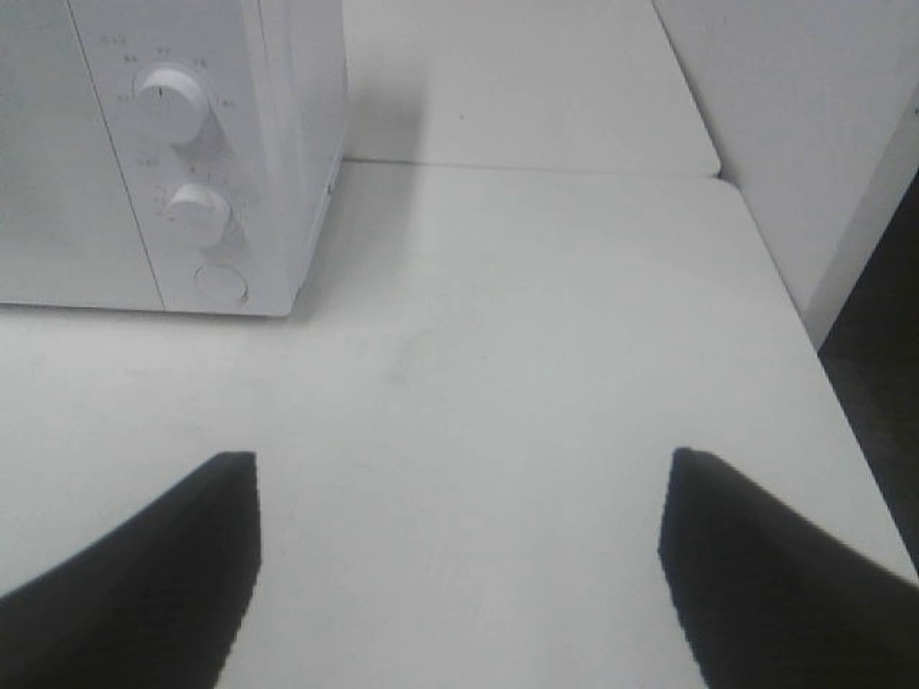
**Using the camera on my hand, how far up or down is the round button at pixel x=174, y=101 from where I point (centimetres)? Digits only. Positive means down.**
-4.1

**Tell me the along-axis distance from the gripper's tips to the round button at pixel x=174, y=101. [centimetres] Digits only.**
31.8

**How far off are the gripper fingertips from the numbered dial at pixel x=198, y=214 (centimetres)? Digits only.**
38.1

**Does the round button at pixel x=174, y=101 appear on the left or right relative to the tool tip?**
left

